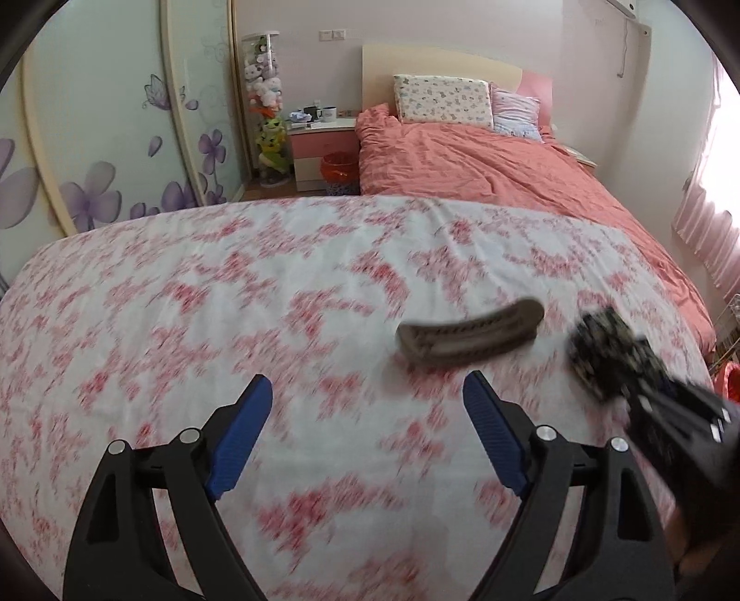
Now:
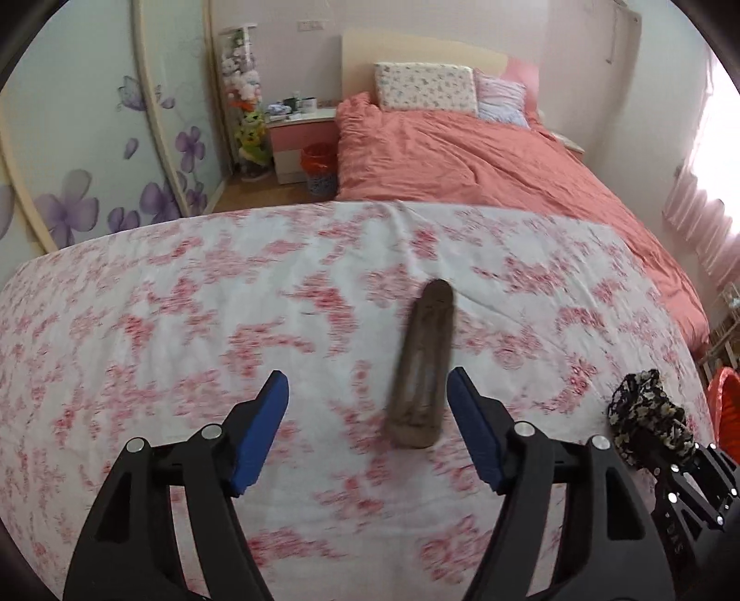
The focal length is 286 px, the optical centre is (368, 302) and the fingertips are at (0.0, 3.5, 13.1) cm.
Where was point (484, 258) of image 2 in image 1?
[512, 247]
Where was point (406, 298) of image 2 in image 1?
[450, 274]
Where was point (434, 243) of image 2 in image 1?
[469, 232]
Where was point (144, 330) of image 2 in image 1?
[195, 296]
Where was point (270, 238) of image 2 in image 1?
[321, 222]
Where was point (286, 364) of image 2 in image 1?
[347, 324]
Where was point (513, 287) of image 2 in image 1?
[538, 271]
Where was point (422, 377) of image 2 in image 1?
[468, 340]
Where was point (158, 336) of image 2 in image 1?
[212, 301]
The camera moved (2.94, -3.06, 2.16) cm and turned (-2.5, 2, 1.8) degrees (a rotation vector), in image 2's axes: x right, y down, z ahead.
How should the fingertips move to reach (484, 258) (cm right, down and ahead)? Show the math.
Match in image 1: (512, 247)
Lens distortion: too large to triangulate
Depth by eye ≈ 22.8 cm
Right of the camera ≈ 9.8 cm
Down from the camera ≈ -3.8 cm
From the fingertips = (right, down, depth) - fingertips = (9.8, -3.8, 22.8) - (0.0, 3.5, 13.1) = (9.8, -7.3, 9.7) cm
Between the fingers? no
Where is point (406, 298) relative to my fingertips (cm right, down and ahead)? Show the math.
Match in image 1: (450, 274)
Lens distortion: small
Corrected for the turn = (450, 274) rotated by (2.5, -2, -1.8) degrees = (439, 259)
Parallax in y = 259 - 298 = -39 px
Pixels from centre = 259 - 302 = -43 px
Depth = (focal length × move down - pixels from centre × move ahead) / parallax = (286 × (-3.06) - (-43) × 2.16) / (-39) = (-875.16 - (-92.88)) / (-39) = -782.28 / (-39) = 20.1 cm
Right of the camera = (x - centre x) × depth / focal length = (406 - 368) × 20.1 / 286 = 2.7 cm
Down from the camera = (y - centre y) × depth / focal length = (298 - 302) × 20.1 / 286 = -0.3 cm
From the fingertips = (right, down, depth) - fingertips = (2.7, -0.3, 20.1) - (0.0, 3.5, 13.1) = (2.7, -3.8, 7.0) cm
Between the fingers? no
